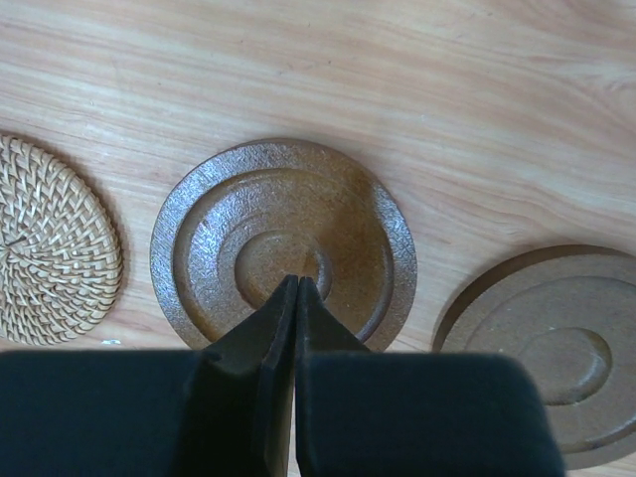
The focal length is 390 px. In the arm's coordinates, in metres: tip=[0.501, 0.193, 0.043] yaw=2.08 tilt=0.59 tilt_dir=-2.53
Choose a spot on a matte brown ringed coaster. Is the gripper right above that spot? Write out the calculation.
Matte brown ringed coaster: at (270, 209)
Spot straight below the gripper: (303, 268)
Error right in the image ≈ -0.012 m
Error up in the image ≈ 0.028 m
Image right, in the arm's axes = (cos(yaw), sin(yaw)) = (cos(2.08), sin(2.08)) = (-0.487, 0.873)
Image up, in the arm's axes = (-sin(yaw), cos(yaw)) = (-0.873, -0.487)
Move = error right * image right + error up * image up = -0.012 * (-0.487, 0.873) + 0.028 * (-0.873, -0.487) = (-0.019, -0.024) m
New position = tip + move = (0.501, 0.193) + (-0.019, -0.024) = (0.482, 0.169) m
Distance to move = sqrt((-0.019)^2 + (-0.024)^2) = 0.031 m
Lined up (within 0.02 m)? 0.031 >= 0.02, so no
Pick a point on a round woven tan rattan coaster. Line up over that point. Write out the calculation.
Round woven tan rattan coaster: at (61, 257)
Spot straight below the gripper: (303, 268)
Error right in the image ≈ -0.106 m
Error up in the image ≈ 0.003 m
Image right, in the arm's axes = (cos(yaw), sin(yaw)) = (cos(2.08), sin(2.08)) = (-0.487, 0.873)
Image up, in the arm's axes = (-sin(yaw), cos(yaw)) = (-0.873, -0.487)
Move = error right * image right + error up * image up = -0.106 * (-0.487, 0.873) + 0.003 * (-0.873, -0.487) = (0.049, -0.094) m
New position = tip + move = (0.501, 0.193) + (0.049, -0.094) = (0.550, 0.099) m
Distance to move = sqrt(0.049^2 + (-0.094)^2) = 0.106 m
Lined up before the move (within 0.02 m)? 0.106 >= 0.02, so no
